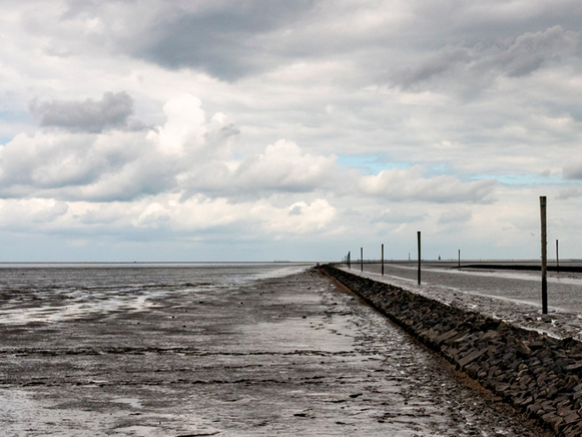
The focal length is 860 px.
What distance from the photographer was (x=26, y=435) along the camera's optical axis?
12065 mm

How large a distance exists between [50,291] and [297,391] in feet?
176

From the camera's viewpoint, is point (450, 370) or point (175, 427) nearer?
point (175, 427)

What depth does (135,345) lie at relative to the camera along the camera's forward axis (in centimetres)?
2439

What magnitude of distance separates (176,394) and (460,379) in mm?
6212

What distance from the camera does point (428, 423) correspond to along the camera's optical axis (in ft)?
42.4

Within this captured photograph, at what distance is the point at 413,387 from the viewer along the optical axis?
1675 cm

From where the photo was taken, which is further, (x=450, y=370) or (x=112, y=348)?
(x=112, y=348)

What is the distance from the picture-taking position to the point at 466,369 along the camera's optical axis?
19248 millimetres

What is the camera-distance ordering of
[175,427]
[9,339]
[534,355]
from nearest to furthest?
[175,427] < [534,355] < [9,339]

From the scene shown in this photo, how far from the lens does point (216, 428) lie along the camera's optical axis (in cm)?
1238

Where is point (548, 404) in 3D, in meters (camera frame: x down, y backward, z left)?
(2.96, -13.63, -4.10)

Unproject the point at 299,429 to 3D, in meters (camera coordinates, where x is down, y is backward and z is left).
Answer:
(2.98, -12.27, -0.13)

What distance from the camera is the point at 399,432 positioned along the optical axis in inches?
477

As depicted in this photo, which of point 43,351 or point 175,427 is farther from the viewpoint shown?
point 43,351

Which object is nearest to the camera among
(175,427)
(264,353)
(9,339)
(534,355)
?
(175,427)

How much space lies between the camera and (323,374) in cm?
1824

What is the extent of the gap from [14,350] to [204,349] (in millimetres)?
5024

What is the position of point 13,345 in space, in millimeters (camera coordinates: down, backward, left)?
(3570, -24650, 7765)

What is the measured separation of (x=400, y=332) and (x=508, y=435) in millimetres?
17681

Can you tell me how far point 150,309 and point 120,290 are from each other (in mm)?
27012

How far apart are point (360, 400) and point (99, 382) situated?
5.44m

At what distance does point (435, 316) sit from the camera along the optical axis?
31.6m
